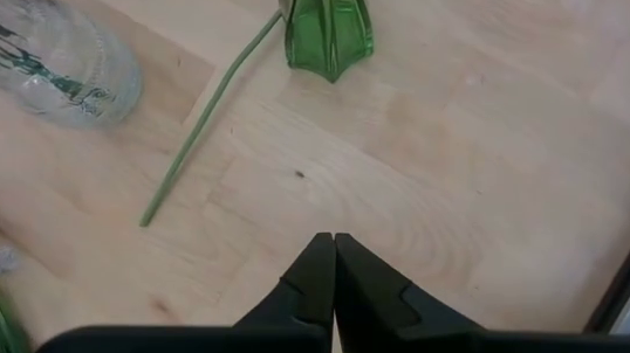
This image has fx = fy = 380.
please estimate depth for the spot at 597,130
About 0.235m
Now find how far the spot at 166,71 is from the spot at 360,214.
About 0.172m
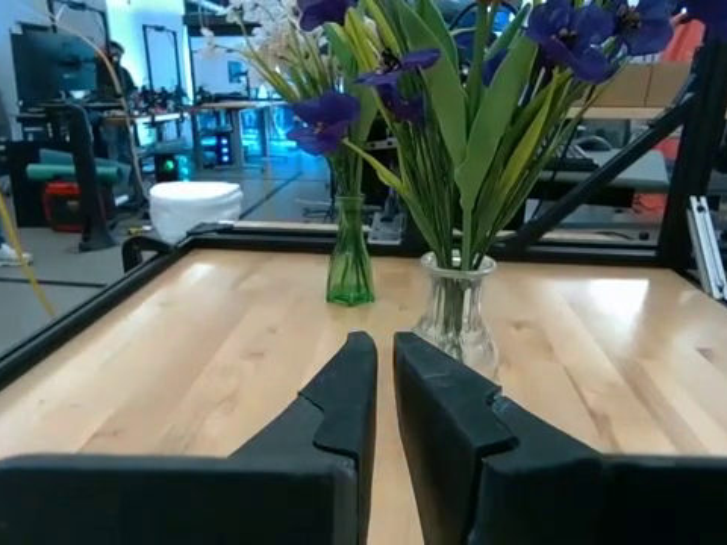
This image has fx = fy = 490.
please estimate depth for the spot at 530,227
About 0.752m
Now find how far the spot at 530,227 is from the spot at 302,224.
About 0.375m
